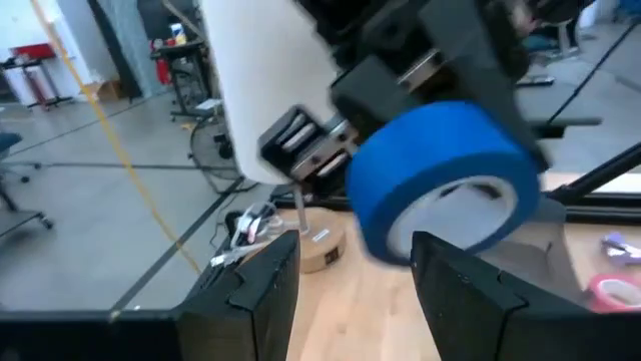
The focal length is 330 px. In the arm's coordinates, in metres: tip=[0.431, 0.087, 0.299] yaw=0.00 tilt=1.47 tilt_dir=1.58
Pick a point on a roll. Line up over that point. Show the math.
Roll: at (441, 181)
Going straight down, the gripper lands at: (353, 240)
Error right in the picture ~ 0.026 m
Error up in the picture ~ -0.008 m, after correcting for the viewing angle (in raw pixels, the point is above the landing spot)
Picture right, in the arm's axes = (cos(yaw), sin(yaw)) = (cos(0.00), sin(0.00)) = (1.000, 0.000)
Picture up, in the arm's axes = (-sin(yaw), cos(yaw)) = (0.000, 1.000)
Move = error right * picture right + error up * picture up = 0.026 * (1.000, 0.000) + (-0.008) * (0.000, 1.000) = (0.026, -0.008) m
Target = tip + move = (0.431, 0.087) + (0.026, -0.008) = (0.457, 0.079) m
Distance to move = sqrt(0.026**2 + (-0.008)**2) = 0.027 m
Lined up to begin with (within 0.02 m)? 0.027 >= 0.02, so no
